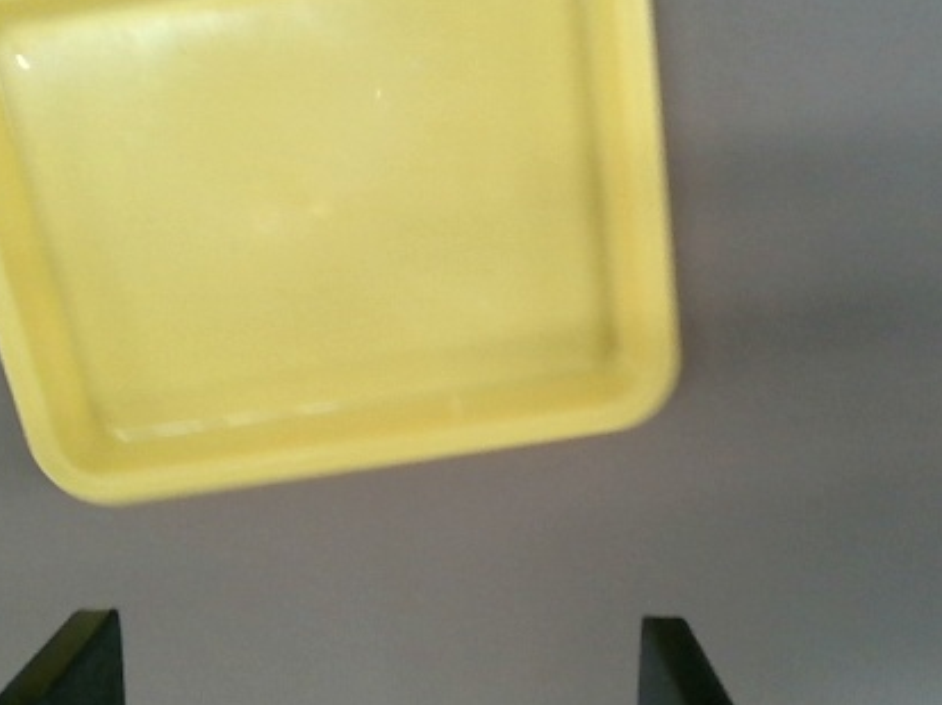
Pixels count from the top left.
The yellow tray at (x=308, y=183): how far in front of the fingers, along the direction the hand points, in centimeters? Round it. 29 centimeters.
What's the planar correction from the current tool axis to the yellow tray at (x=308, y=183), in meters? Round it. Left 0.06 meters and up 0.09 meters.
